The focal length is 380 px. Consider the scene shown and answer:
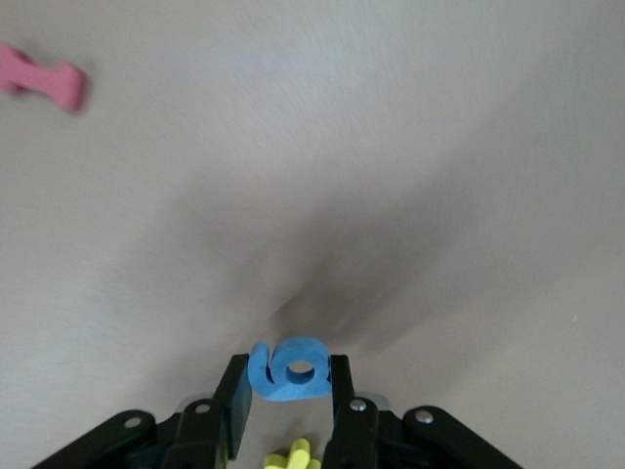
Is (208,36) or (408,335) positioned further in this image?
(408,335)

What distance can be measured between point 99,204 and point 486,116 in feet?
0.524

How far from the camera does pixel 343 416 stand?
0.363 ft

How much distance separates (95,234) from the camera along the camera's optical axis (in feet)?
0.512

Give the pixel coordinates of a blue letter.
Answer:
(291, 369)

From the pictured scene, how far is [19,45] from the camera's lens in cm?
14.1

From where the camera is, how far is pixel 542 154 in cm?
15.1

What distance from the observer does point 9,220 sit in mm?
154

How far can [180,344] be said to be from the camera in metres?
0.166

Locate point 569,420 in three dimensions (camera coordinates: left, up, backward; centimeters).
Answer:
(-12.0, -8.7, -17.6)

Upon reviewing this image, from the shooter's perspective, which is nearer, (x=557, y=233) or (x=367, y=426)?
(x=367, y=426)

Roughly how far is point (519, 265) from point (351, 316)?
75mm

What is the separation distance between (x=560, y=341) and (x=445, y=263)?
66 millimetres

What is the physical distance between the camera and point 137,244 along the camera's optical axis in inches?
6.18

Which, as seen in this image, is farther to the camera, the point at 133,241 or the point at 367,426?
the point at 133,241

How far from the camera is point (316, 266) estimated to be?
16.0cm

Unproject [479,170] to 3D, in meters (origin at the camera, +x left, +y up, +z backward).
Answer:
(-0.066, 0.026, -0.152)

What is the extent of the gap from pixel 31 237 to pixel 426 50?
0.176m
